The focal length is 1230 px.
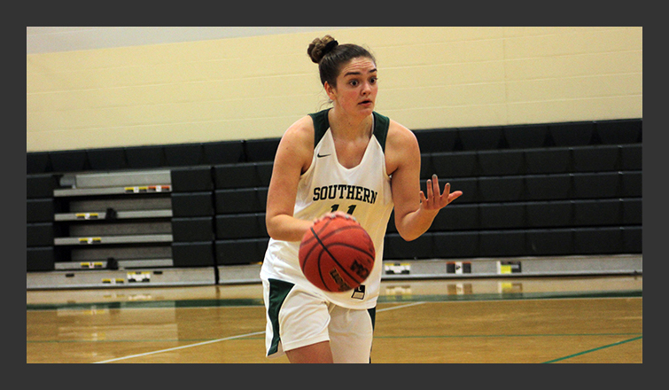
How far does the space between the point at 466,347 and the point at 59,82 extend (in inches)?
416

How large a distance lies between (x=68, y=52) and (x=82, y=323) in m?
6.64

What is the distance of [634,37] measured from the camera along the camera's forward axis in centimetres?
1509

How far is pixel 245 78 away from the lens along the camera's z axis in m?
16.7

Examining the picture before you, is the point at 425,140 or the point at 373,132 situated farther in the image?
the point at 425,140

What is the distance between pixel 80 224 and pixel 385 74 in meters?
4.78

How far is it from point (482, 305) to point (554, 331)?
253 centimetres

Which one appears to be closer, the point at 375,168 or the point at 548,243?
the point at 375,168

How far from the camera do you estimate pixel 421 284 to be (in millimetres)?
14773

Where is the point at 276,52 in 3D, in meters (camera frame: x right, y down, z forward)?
(-0.77, -1.91, 16.50)

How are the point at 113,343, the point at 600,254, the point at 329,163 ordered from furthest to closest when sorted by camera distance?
the point at 600,254 > the point at 113,343 > the point at 329,163

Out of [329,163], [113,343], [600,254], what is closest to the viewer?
[329,163]

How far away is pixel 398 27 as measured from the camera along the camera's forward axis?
52.5 feet

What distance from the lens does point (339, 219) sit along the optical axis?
393 centimetres

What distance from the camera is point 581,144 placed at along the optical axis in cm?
1503

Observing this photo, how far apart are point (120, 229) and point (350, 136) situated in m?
12.7

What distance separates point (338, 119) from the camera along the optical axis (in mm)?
4680

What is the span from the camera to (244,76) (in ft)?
54.7

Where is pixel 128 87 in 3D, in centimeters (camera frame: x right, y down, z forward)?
(-288, -150, 1711)

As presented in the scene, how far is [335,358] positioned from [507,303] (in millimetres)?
7301

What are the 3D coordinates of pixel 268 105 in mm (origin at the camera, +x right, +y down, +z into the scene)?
(-886, -1204, 16609)

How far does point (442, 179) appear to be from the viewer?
1523 centimetres

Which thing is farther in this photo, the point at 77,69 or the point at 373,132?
the point at 77,69
